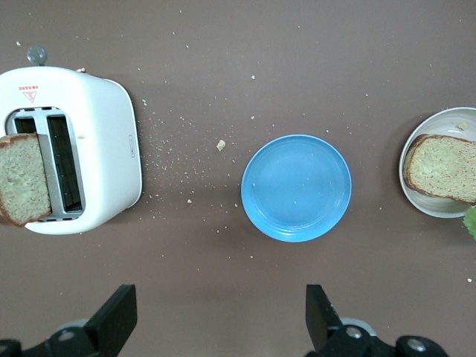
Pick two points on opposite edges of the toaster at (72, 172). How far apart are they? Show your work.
Physical size ≈ 21.3 cm
Opposite edges: (61, 68), (79, 232)
Size in the image = √((79 - 61)² + (232 - 68)²) = 165 px
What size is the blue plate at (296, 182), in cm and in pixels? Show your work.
Physical size ≈ 19.6 cm
Opposite edges: (241, 188), (350, 188)
Size in the image = 350 - 241 = 109 px
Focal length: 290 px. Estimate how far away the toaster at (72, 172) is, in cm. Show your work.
Depth = focal length × physical size / size in the image = 290 × 21.3 / 165 = 37.4 cm
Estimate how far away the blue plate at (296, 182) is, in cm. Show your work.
Depth = focal length × physical size / size in the image = 290 × 19.6 / 109 = 52.1 cm
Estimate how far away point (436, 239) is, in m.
0.555
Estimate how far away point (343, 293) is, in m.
0.580
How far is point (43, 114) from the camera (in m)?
0.362
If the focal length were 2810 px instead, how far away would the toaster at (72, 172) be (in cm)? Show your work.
Depth = focal length × physical size / size in the image = 2810 × 21.3 / 165 = 362.7 cm
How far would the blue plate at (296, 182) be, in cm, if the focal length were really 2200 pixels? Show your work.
Depth = focal length × physical size / size in the image = 2200 × 19.6 / 109 = 395.6 cm
